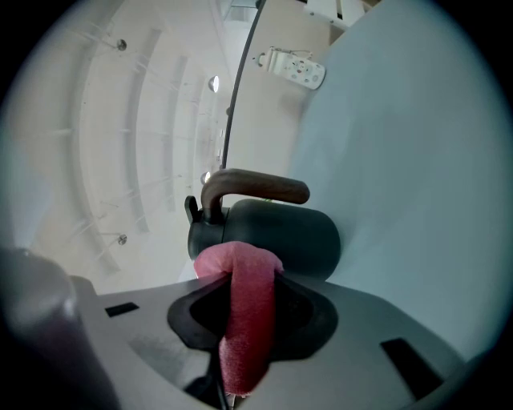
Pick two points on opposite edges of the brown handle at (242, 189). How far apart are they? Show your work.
Real size: about 10.3 cm
Edges: (201, 196), (298, 180)
Size in pixels = sqrt((298 - 201)^2 + (196 - 180)^2) = 98 px
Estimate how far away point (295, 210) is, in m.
0.164
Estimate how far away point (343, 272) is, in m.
0.133
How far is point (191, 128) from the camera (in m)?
3.714
